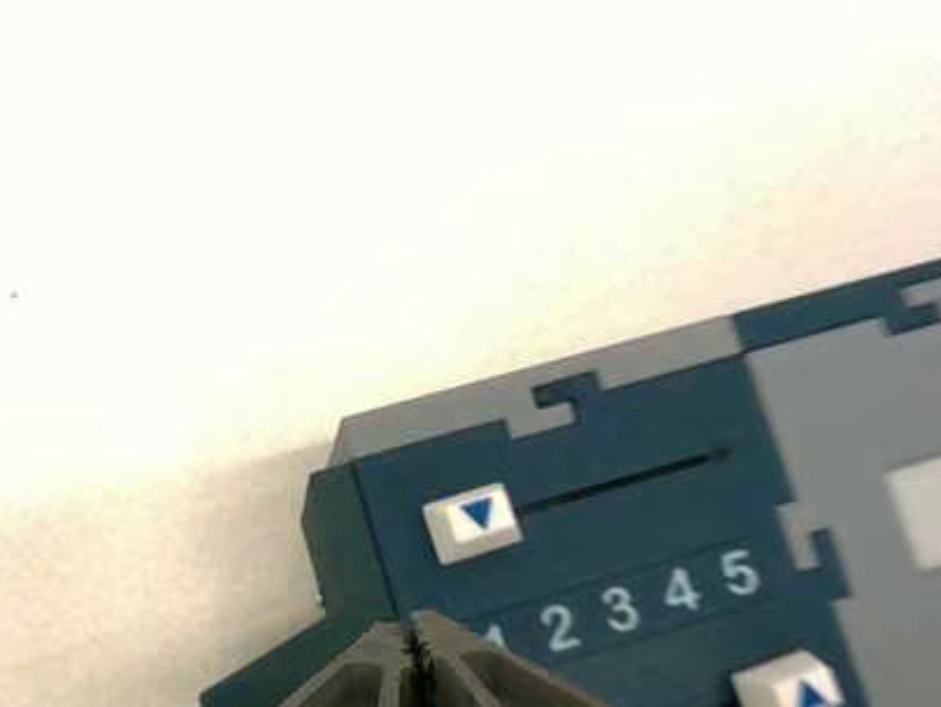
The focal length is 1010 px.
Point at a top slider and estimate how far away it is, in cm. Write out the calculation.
Position in the image: (472, 519)
Edge pixels: (430, 537), (512, 510)
Span in the image = √((512 − 430)² + (537 − 510)²) = 86 px
Physical span ≈ 1.9 cm
Distance from the camera = focal length × physical span / span in the image = 1010 × 1.9 / 86 = 22.3 cm
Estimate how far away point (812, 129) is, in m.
0.348
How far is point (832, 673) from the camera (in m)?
0.231
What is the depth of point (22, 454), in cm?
31.4
